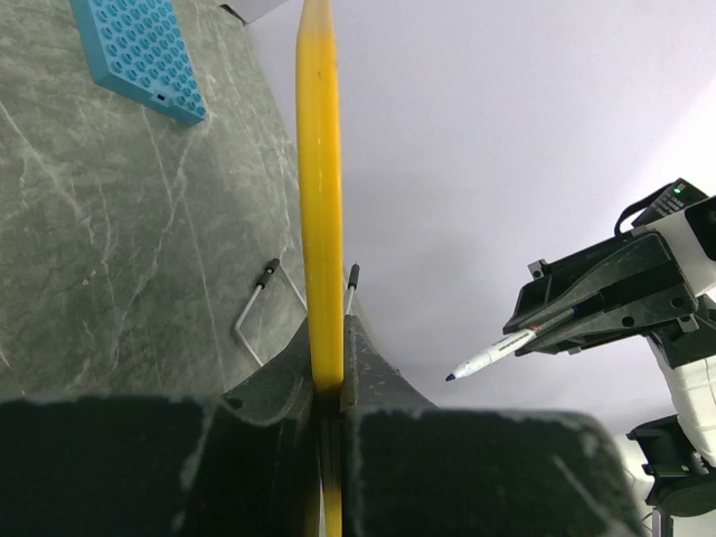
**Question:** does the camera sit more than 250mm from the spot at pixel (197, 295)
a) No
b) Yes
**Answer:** b) Yes

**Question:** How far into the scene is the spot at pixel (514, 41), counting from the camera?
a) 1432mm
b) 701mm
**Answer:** b) 701mm

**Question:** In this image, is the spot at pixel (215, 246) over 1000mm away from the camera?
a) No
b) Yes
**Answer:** a) No

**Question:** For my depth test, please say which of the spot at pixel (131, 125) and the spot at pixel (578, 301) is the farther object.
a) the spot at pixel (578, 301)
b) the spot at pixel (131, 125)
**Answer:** b) the spot at pixel (131, 125)

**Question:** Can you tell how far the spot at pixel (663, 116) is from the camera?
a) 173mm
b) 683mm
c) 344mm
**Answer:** b) 683mm

